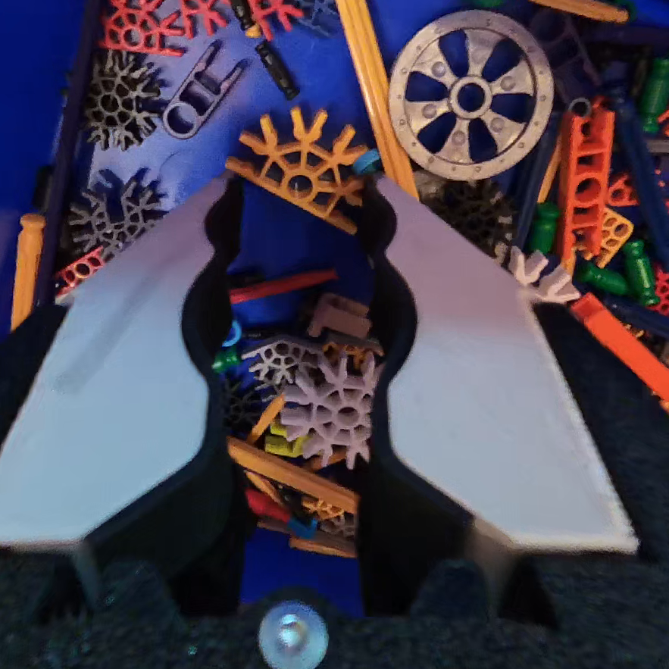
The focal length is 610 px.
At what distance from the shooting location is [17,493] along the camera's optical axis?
0.225 ft

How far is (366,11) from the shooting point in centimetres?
12.6

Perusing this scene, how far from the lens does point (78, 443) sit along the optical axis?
0.242ft

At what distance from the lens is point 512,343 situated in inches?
3.50

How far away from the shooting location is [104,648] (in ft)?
0.18

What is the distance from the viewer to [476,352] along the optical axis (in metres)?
0.09

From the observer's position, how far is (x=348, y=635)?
5.6 cm

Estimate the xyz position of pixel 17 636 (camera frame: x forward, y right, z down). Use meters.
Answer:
(0.057, -0.028, 0.026)

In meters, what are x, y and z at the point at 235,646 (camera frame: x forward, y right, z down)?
(0.055, -0.009, 0.025)

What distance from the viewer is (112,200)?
0.498 ft

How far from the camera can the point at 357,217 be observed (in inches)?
6.13
